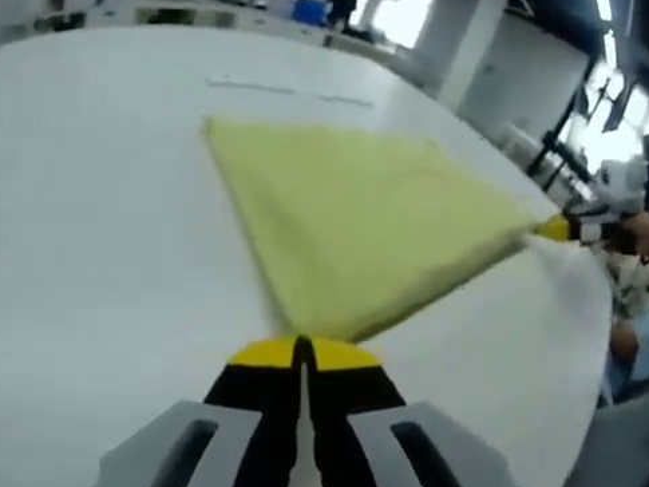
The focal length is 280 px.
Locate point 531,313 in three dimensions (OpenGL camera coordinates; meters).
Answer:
(0.203, -0.073, -0.219)

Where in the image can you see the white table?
(36, 209)

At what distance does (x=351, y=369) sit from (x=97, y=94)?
1.226ft

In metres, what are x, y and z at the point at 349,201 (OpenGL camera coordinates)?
(0.021, 0.034, -0.228)

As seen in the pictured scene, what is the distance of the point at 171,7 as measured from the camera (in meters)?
1.337

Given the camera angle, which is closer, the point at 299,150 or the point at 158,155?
the point at 158,155

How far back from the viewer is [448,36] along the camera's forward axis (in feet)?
10.195

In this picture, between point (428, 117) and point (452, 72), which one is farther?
point (452, 72)

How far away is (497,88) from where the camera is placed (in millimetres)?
3517

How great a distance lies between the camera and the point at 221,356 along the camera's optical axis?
117 millimetres

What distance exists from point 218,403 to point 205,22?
4481 mm

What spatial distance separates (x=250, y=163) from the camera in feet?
0.723

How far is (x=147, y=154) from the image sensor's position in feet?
0.613

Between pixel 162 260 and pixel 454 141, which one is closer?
pixel 162 260

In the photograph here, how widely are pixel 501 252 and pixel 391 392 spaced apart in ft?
0.866

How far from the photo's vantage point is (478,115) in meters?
3.919

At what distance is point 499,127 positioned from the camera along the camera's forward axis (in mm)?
3675

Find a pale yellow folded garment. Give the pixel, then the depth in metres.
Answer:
(364, 217), 0.220 metres

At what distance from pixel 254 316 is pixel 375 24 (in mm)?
5989
